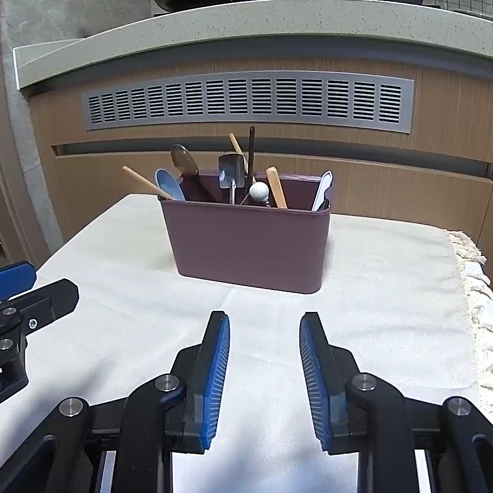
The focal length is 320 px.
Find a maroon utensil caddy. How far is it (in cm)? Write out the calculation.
Pixel: (254, 245)
Edge pixels: (164, 219), (327, 237)
Apparent size = √((327 - 164)² + (237 - 219)²) = 164 px
Actual size ≈ 17.6 cm
Depth = focal length × actual size / apparent size = 320 × 17.6 / 164 = 34.3 cm
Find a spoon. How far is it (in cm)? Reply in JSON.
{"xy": [184, 160], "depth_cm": 36.8}
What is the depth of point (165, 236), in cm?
46.5
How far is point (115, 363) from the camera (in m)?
0.270
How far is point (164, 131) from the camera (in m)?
0.514
